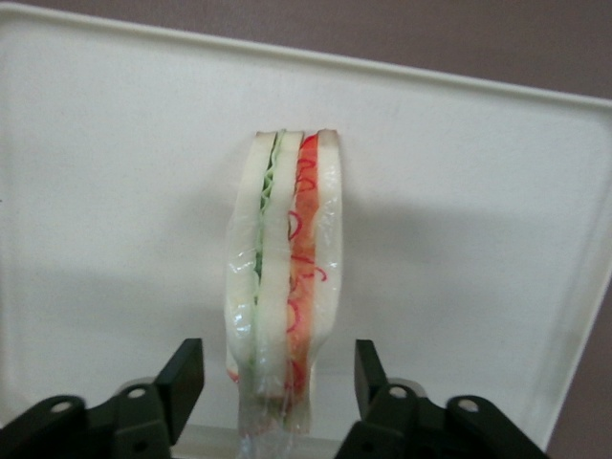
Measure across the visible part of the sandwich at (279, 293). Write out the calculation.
True span: about 4.7 cm
Opposite edges: (225, 292), (340, 295)
Span in pixels = sqrt((340 - 225)^2 + (295 - 292)^2) = 115 px
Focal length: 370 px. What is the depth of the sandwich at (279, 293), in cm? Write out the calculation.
Depth = focal length * true span / span in pixels = 370 * 4.7 / 115 = 15.1 cm
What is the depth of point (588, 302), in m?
0.238
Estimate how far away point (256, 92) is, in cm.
20.3
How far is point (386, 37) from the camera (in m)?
0.197
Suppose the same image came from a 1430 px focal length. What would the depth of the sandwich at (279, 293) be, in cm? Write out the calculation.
Depth = focal length * true span / span in pixels = 1430 * 4.7 / 115 = 58.4 cm
